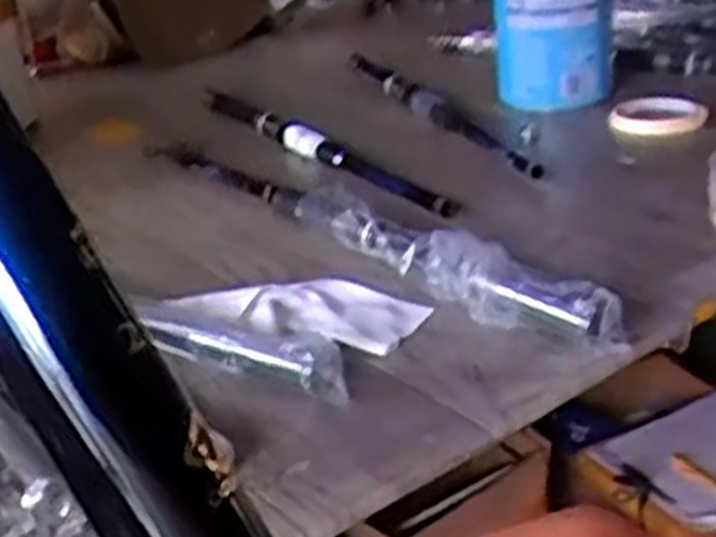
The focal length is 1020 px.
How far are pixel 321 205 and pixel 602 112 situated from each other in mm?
314

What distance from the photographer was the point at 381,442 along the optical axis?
57.2 centimetres

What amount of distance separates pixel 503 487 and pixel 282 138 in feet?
1.955

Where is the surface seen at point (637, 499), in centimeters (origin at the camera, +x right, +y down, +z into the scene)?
(35.5, 29.3, 128.9)

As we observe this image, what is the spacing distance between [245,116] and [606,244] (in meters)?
0.495

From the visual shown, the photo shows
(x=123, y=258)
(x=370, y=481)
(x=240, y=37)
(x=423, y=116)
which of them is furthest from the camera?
(x=240, y=37)

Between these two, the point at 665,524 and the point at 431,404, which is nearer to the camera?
the point at 431,404

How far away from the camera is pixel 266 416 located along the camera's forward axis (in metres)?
0.593

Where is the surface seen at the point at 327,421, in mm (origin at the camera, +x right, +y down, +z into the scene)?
(-18, 88, 591)

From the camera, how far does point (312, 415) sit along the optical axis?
0.595 m

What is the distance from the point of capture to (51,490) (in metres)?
0.497

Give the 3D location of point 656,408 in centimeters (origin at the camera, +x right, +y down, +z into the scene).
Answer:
(43.4, 20.4, 147.8)

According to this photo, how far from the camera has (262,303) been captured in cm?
70.7

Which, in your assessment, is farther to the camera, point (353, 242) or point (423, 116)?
point (423, 116)

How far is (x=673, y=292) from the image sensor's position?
69.4 centimetres

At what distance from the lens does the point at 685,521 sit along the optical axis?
122.1 centimetres

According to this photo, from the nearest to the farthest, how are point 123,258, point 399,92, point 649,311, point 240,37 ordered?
1. point 649,311
2. point 123,258
3. point 399,92
4. point 240,37

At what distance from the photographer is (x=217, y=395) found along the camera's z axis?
0.620 m

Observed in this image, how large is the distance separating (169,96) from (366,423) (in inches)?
27.28

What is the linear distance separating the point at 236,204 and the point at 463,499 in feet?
2.041

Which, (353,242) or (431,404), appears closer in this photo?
(431,404)

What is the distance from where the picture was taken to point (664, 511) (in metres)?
1.248

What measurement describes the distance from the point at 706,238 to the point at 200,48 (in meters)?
0.915
